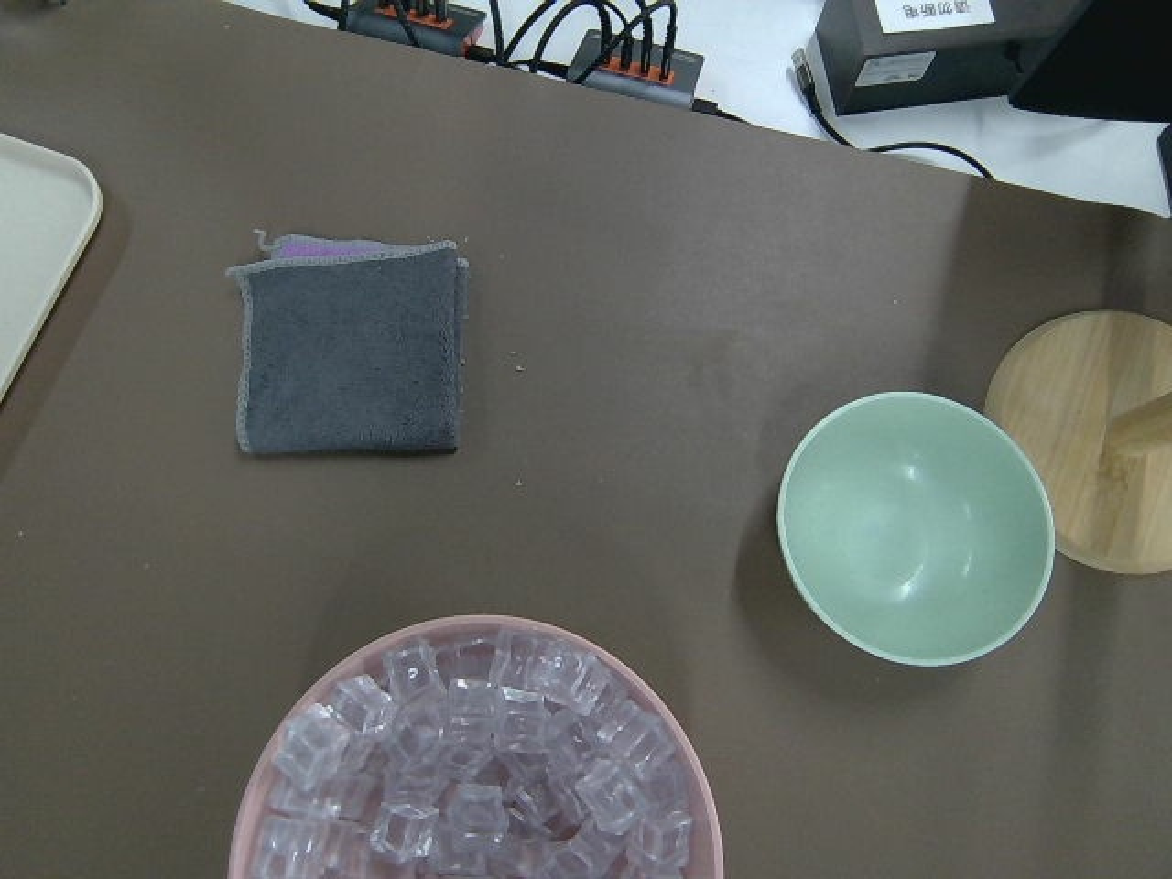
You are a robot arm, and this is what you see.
**30 centimetres of clearance, enough for the pale green bowl at <912, 511>? True or false?**
true

**Need depth of the wooden stand at <1081, 392> from the camera. Don't use digits.**
forty-eight centimetres

